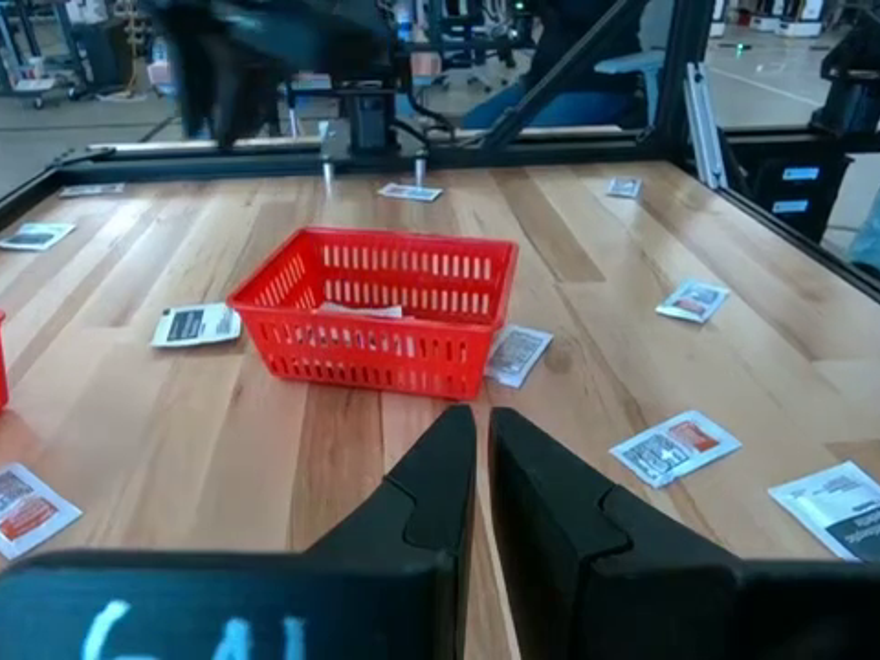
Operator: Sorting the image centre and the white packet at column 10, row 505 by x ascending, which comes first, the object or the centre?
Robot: The object.
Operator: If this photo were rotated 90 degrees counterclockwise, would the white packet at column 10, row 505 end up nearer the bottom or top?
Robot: Bottom.
